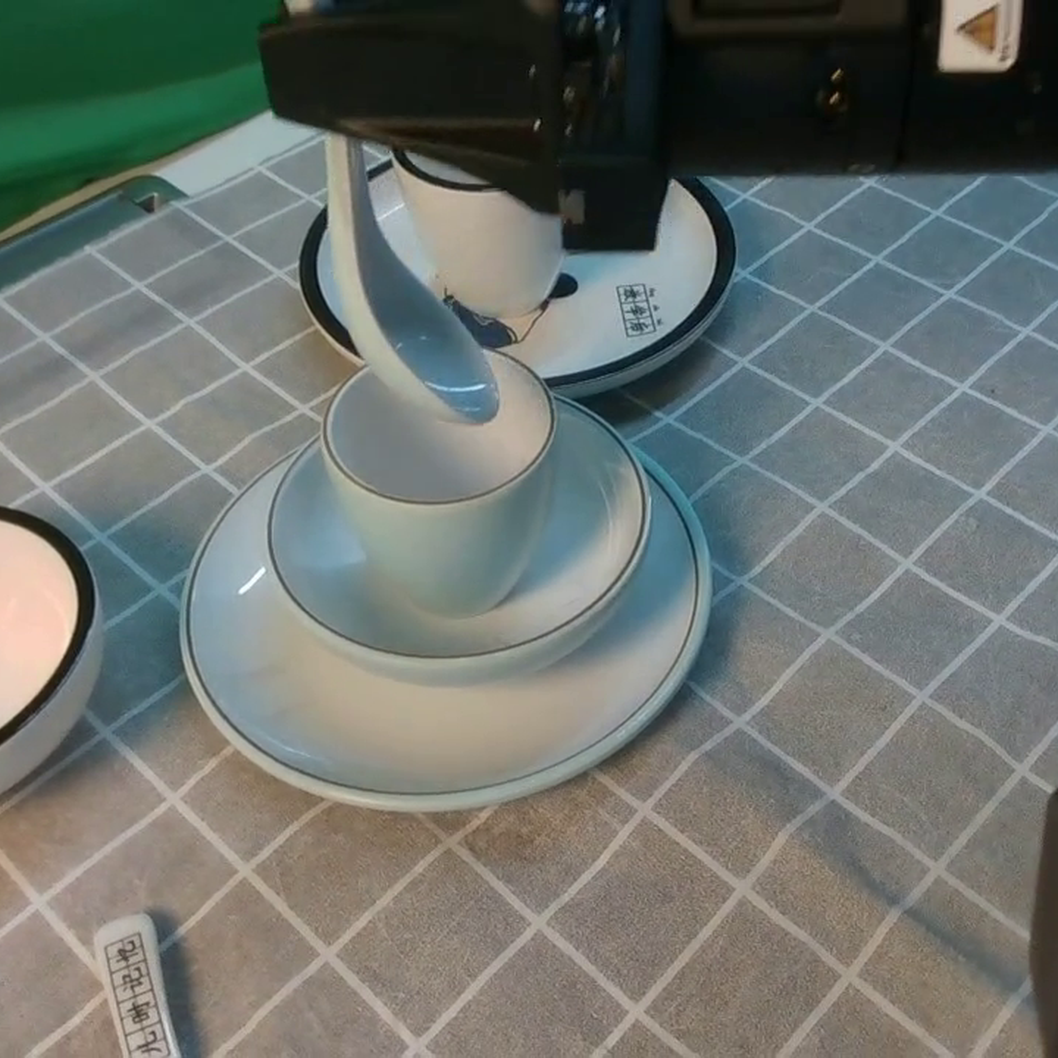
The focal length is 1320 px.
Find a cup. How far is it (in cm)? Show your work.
Position in the image: (444, 482)
Endpoints: (340, 503), (551, 475)
Size in the image = sqrt((551 - 340)^2 + (503 - 475)^2) = 213 px
True size ≈ 6.4 cm
Depth = focal length * true size / size in the image = 1320 * 6.4 / 213 = 39.7 cm
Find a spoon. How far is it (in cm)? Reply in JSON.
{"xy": [419, 347], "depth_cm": 38.0}
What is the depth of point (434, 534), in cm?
39.7
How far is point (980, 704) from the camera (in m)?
0.444
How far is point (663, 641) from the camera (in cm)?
44.5
